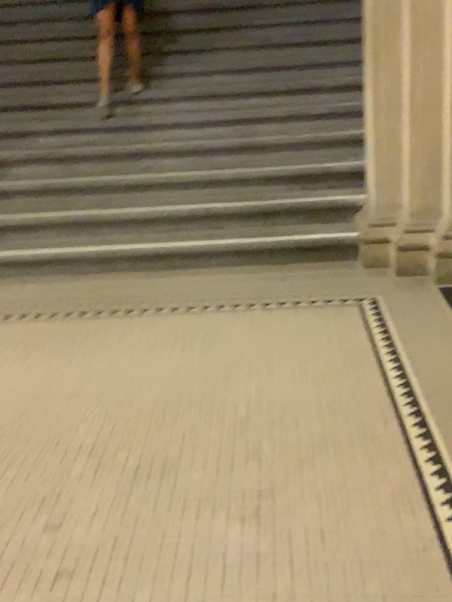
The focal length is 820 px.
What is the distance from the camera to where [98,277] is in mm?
4737

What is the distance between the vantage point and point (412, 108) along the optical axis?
4.27 m

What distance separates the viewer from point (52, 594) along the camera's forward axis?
2126 millimetres

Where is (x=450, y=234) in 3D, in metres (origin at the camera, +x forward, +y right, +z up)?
(4.27, 1.18, 0.35)

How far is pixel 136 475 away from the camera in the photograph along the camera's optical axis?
2.65 meters

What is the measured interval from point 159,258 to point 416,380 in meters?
2.19

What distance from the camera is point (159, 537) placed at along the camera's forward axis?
2341 mm

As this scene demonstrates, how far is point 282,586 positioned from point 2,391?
1.71 meters

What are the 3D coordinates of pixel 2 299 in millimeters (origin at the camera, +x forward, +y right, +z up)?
(4441, -1203, 7)

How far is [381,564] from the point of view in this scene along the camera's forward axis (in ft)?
7.06

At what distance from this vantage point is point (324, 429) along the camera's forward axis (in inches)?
113

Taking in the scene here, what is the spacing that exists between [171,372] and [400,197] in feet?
5.79

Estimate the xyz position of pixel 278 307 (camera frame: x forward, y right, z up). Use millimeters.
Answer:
(4071, 261, -32)

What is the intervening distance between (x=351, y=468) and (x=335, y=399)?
0.50 metres

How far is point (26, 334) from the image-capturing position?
407cm

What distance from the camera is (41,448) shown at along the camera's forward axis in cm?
287
